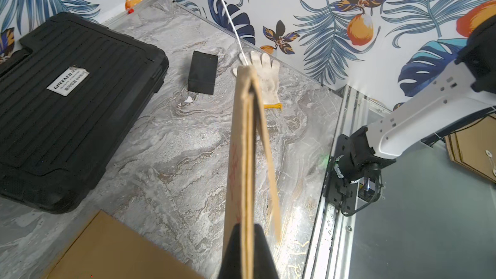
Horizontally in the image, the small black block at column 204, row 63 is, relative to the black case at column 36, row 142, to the right.
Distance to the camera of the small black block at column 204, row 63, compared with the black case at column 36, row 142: farther.
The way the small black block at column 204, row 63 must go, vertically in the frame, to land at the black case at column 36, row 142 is down.
